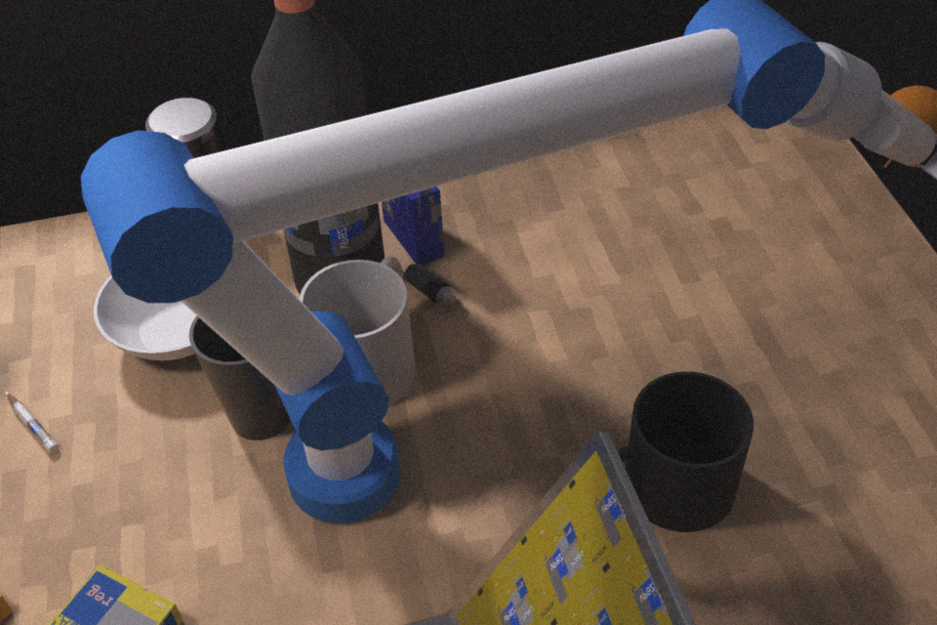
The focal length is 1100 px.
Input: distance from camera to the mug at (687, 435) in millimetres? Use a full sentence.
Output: From where the picture was taken, the mug at (687, 435) is about 895 mm away.
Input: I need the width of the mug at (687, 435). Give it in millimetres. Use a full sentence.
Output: The real-world width of the mug at (687, 435) is close to 84 mm.
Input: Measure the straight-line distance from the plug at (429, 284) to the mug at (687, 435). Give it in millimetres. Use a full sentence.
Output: Measured point to point, the plug at (429, 284) and the mug at (687, 435) are 273 mm apart.
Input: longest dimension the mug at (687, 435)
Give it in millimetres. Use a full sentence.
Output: Judging from the image, the mug at (687, 435) is about 123 mm long.
